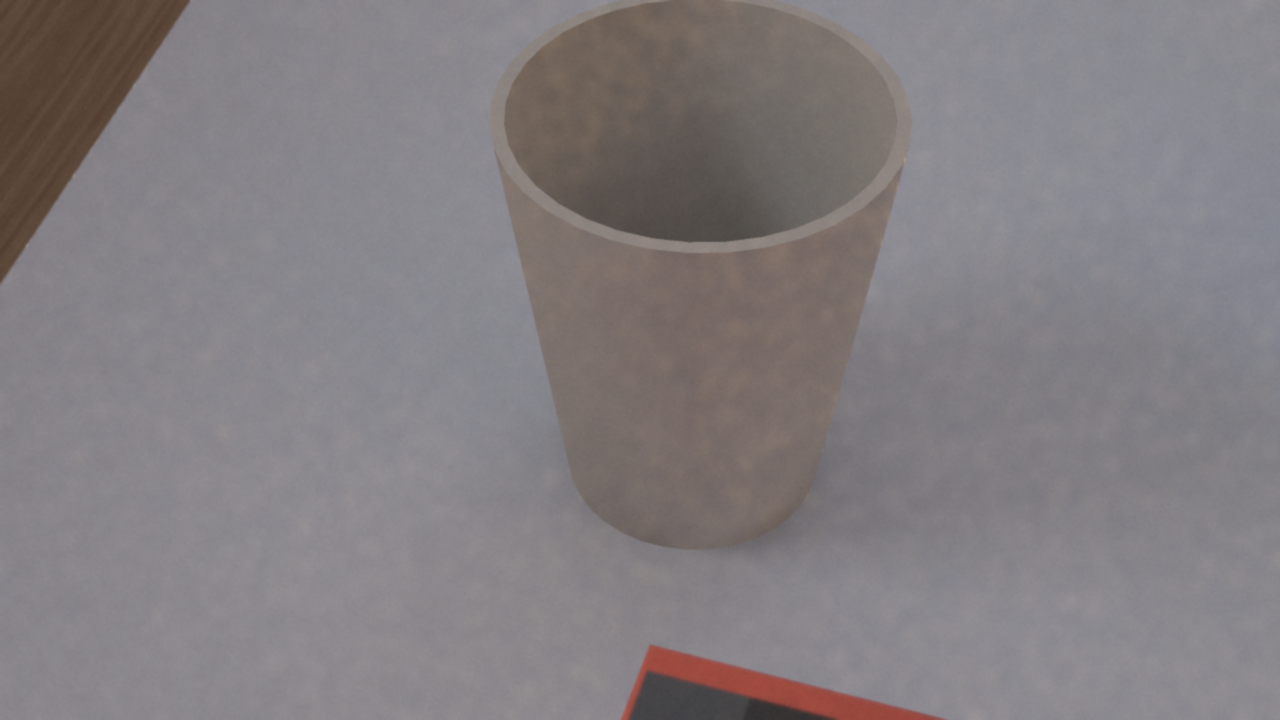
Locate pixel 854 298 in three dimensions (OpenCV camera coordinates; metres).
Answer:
(0.044, -0.013, 0.397)

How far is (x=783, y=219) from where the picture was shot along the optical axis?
44.5 cm

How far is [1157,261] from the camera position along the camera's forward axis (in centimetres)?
51.1

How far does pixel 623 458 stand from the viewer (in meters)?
0.421

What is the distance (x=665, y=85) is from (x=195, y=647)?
6.34 inches

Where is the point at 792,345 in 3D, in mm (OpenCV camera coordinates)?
(31, -3, 390)

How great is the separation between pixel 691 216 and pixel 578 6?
16.2 centimetres

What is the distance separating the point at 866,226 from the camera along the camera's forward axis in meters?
0.377

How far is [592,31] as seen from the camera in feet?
1.364

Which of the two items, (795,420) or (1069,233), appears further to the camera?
(1069,233)

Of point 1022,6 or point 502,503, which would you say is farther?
point 1022,6

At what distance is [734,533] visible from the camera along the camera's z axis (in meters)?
0.439

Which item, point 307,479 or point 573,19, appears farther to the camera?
point 307,479

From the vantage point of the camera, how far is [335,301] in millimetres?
501

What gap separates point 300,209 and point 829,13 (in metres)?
0.175

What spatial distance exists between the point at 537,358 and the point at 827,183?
9.6 centimetres

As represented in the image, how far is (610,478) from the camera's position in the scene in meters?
0.431

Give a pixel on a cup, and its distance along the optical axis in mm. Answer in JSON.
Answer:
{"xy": [698, 329], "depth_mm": 379}
